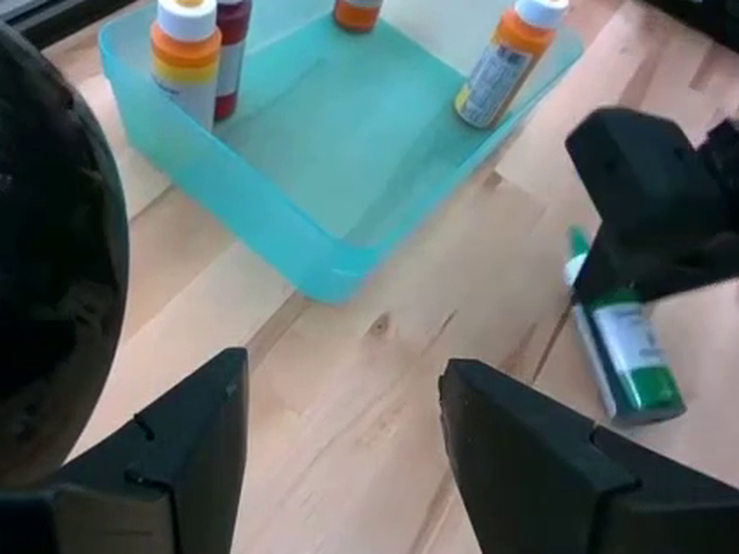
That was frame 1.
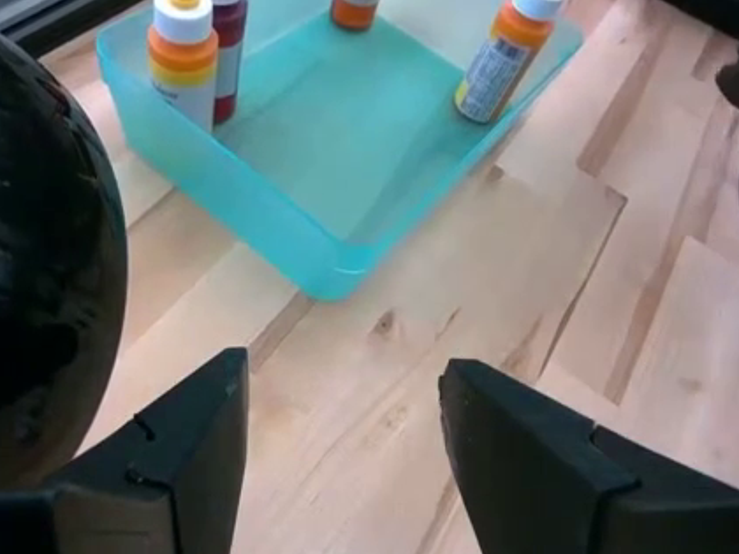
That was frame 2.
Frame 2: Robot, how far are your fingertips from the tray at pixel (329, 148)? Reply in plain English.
From the fingertips, the distance to the tray at pixel (329, 148) comes to 27.5cm.
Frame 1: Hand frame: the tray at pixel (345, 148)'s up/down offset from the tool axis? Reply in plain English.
Aligning the fingers with the tray at pixel (345, 148), as seen in the wrist camera, takes a vertical move of 0.7cm up.
